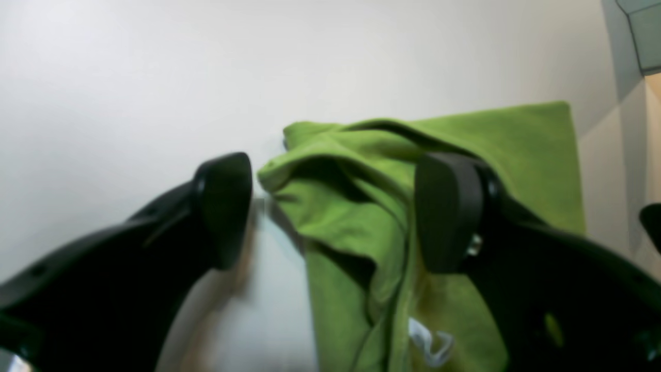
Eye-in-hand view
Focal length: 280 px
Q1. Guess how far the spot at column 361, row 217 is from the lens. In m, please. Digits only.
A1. 0.114

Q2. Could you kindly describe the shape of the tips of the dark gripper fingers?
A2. The fingertips are blunt with rounded corners.

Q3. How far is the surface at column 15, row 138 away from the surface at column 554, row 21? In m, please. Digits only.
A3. 0.397

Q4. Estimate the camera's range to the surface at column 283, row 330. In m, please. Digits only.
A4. 0.131

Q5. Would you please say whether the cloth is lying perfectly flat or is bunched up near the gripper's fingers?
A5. Bunched up and creased.

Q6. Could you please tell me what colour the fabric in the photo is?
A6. The fabric is green.

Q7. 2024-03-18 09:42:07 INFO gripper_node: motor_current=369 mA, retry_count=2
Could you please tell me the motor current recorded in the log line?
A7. The recorded motor current is 369 mA.

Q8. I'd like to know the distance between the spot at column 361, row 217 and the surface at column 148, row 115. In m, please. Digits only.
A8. 0.098

